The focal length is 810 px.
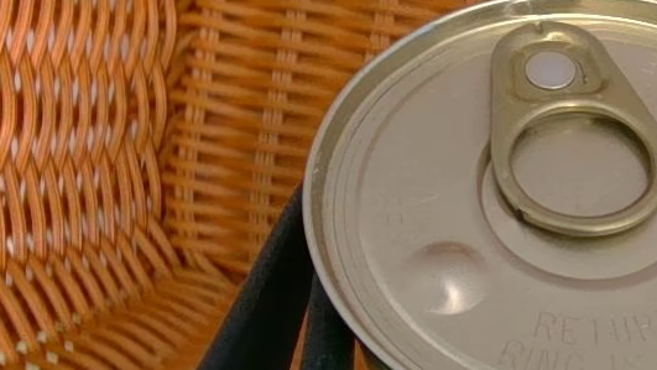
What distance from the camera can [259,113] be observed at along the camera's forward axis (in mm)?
236

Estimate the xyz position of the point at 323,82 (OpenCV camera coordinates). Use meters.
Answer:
(0.000, -0.029, 0.231)

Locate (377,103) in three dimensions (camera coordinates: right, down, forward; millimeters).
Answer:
(7, -11, 107)

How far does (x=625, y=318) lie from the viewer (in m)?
0.084

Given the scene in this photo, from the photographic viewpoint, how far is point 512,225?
3.64 inches

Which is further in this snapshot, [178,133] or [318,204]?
[178,133]

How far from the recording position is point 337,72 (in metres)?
0.229

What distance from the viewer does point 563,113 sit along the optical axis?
98 millimetres

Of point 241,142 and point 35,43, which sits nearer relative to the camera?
point 35,43

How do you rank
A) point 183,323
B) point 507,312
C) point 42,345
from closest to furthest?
point 507,312
point 42,345
point 183,323

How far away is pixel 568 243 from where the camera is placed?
90 millimetres

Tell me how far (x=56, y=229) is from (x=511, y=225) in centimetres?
14.8

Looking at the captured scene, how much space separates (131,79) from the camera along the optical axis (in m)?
0.232

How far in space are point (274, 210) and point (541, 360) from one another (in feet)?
0.504

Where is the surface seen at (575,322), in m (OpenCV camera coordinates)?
(0.027, 0.015, 0.085)

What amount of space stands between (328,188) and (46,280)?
125mm

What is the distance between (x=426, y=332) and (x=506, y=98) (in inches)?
1.28

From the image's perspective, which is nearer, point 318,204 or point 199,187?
point 318,204

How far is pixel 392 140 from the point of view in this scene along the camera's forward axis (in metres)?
0.103

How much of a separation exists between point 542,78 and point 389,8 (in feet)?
0.426

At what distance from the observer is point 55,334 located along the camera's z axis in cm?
20.0

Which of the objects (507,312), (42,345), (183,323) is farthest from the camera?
(183,323)

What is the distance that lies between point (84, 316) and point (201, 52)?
0.079 m
